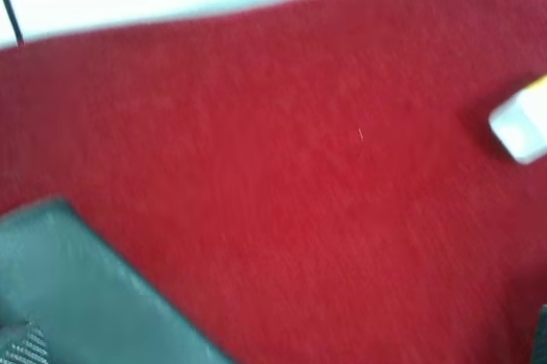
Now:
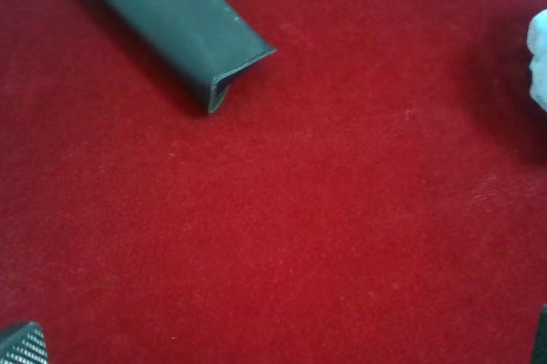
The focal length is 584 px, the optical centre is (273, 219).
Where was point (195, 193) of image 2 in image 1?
out of view
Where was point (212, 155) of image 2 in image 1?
out of view
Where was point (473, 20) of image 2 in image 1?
[487, 288]
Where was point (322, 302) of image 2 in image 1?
out of view
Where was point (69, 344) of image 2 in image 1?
out of view
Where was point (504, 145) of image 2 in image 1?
out of view
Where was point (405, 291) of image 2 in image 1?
out of view
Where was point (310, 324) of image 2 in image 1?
out of view
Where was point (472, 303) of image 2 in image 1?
out of view
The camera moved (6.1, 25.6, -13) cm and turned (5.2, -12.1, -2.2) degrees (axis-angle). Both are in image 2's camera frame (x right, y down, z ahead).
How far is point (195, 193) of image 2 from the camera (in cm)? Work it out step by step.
In image 1: out of view, so can't triangulate
Depth ~ 42.1 cm
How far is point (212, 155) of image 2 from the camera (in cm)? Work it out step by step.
In image 1: out of view, so can't triangulate
Depth ~ 43.3 cm
